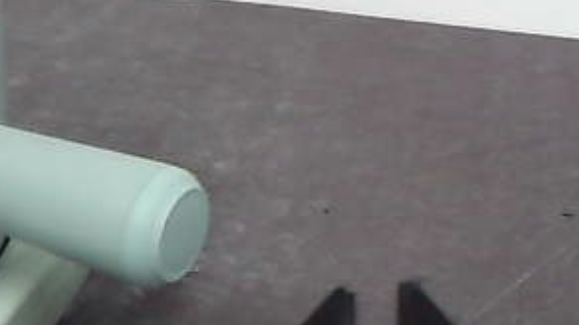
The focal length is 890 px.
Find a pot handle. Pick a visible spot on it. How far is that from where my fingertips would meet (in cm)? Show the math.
Where the fingertips would meet: pixel (379, 316), depth: about 12.3 cm
Pot handle: pixel (125, 215), depth: about 21.7 cm
Ahead = object depth - fingertip depth = 21.7 - 12.3 = 9.4 cm
Right of the fingertips: about -6.1 cm
Down from the fingertips: about -0.2 cm
Distance = sqrt(ahead^2 + right^2 + down^2) = sqrt(9.4^2 + (-6.1)^2 + (-0.2)^2) = 11.2 cm
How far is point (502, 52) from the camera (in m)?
0.70
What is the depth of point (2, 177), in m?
0.23
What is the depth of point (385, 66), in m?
0.65
